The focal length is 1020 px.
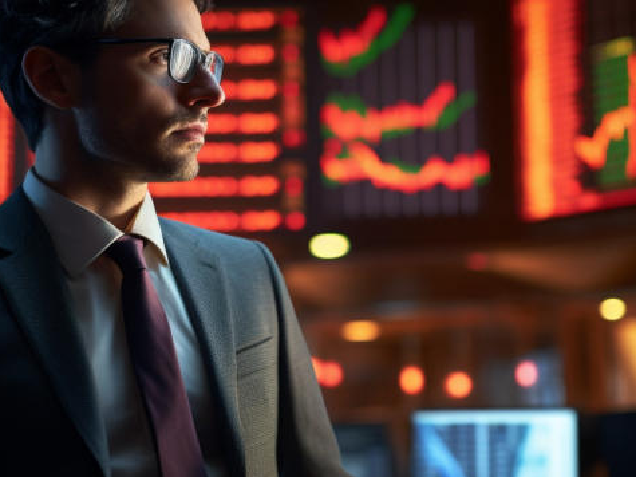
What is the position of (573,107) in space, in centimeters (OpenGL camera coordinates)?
(91, 47, -362)

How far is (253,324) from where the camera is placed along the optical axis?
1.19 m

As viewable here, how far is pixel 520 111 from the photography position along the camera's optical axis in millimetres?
3738

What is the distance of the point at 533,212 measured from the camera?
3.67m

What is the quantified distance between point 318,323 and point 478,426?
892 mm

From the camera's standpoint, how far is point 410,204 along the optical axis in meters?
3.75

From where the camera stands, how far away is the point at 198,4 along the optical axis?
124cm

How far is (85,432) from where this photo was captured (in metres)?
0.97

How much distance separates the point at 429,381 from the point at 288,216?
1196mm

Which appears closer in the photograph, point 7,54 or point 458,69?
point 7,54

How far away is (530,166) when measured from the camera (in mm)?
3692

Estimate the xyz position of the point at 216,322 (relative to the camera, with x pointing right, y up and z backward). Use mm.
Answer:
(-114, -94, -1146)

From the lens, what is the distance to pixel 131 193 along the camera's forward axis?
3.89 ft

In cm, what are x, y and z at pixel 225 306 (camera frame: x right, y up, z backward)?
(-11, -8, -117)

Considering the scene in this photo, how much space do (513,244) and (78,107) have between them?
2.71 m

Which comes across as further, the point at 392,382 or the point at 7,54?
the point at 392,382

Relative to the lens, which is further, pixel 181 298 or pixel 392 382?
pixel 392 382

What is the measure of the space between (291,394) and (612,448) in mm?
2739

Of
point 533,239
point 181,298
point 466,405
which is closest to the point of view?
point 181,298

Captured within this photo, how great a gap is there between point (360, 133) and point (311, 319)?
0.97 meters

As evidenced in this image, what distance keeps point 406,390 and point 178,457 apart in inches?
141

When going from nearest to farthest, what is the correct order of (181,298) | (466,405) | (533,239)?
1. (181,298)
2. (533,239)
3. (466,405)

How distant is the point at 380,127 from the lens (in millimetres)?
3796
